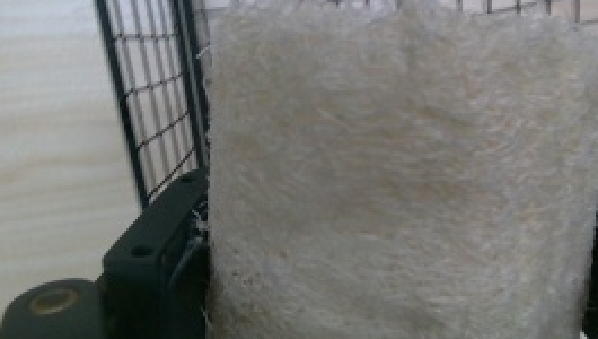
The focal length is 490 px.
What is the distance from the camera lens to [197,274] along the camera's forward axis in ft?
0.252

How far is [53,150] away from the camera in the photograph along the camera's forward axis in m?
0.204

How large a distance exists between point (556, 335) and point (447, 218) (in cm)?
2.7

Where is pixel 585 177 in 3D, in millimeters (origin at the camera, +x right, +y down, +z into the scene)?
(41, 1, 66)

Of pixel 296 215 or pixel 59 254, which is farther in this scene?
pixel 59 254

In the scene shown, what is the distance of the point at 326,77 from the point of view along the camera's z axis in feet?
0.201

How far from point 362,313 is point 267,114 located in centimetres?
3.0

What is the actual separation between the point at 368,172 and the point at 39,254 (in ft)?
0.642

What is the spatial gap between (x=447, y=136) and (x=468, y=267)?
0.058 ft

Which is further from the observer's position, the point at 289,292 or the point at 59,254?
the point at 59,254

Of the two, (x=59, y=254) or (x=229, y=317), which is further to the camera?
(x=59, y=254)

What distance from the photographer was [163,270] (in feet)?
0.228

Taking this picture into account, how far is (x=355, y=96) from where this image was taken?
0.061 metres

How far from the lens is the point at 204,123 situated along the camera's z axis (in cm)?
20.0

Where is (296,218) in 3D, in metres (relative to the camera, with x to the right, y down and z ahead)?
(0.000, 0.007, 0.067)

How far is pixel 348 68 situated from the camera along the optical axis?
0.197 ft

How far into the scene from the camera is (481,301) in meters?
0.063

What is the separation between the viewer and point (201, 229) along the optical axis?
0.266 feet

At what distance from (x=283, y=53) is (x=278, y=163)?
0.015 m

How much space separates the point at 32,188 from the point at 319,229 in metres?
0.179

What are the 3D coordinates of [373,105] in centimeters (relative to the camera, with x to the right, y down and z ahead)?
(0.9, -0.8, 6.1)
